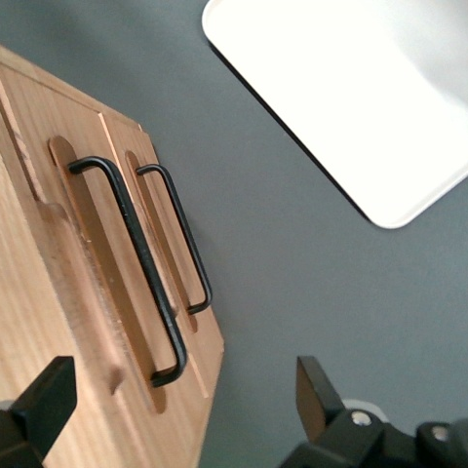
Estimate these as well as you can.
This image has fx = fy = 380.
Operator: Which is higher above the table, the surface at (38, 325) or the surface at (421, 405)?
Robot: surface at (38, 325)
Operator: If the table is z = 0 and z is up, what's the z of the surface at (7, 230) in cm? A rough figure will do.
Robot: 34
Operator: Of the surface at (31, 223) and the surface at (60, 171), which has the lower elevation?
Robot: surface at (60, 171)
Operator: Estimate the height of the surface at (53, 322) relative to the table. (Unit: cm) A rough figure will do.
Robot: 34
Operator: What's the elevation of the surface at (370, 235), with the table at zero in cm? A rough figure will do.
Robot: 0
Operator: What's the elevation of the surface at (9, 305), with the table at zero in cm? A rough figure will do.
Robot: 34
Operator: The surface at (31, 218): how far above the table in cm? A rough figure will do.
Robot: 33
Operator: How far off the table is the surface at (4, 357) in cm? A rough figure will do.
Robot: 34
